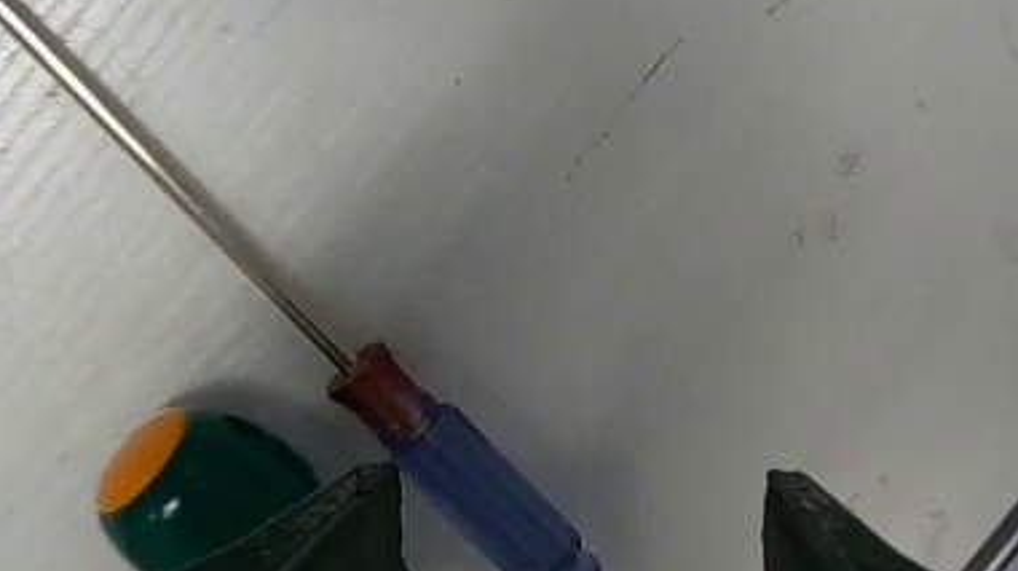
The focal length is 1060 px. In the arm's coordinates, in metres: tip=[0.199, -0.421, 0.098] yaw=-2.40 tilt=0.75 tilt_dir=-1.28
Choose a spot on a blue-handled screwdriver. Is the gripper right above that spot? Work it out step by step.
Blue-handled screwdriver: at (464, 491)
Going straight down, the gripper lands at: (450, 374)
Offset right in the image ≈ 0.000 m
Offset up in the image ≈ -0.023 m
Image right, in the arm's axes = (cos(yaw), sin(yaw)) = (cos(-2.40), sin(-2.40)) = (-0.737, -0.675)
Image up, in the arm's axes = (-sin(yaw), cos(yaw)) = (0.675, -0.737)
Move = offset right * image right + offset up * image up = 0.000 * (-0.737, -0.675) + (-0.023) * (0.675, -0.737) = (-0.016, 0.017) m
Target = tip + move = (0.199, -0.421) + (-0.016, 0.017) = (0.183, -0.404) m
Length of the move = sqrt((-0.016)^2 + 0.017^2) = 0.023 m
Lined up (within 0.02 m)? 0.023 >= 0.02, so no
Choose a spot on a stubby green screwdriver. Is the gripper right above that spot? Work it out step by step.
Stubby green screwdriver: at (186, 489)
Going straight down, the gripper lands at: (450, 374)
Offset right in the image ≈ -0.053 m
Offset up in the image ≈ -0.010 m
Image right, in the arm's axes = (cos(yaw), sin(yaw)) = (cos(-2.40), sin(-2.40)) = (-0.737, -0.675)
Image up, in the arm's axes = (-sin(yaw), cos(yaw)) = (0.675, -0.737)
Move = offset right * image right + offset up * image up = -0.053 * (-0.737, -0.675) + (-0.010) * (0.675, -0.737) = (0.032, 0.043) m
Target = tip + move = (0.199, -0.421) + (0.032, 0.043) = (0.231, -0.378) m
Length of the move = sqrt(0.032^2 + 0.043^2) = 0.054 m
Lined up (within 0.02 m)? 0.054 >= 0.02, so no
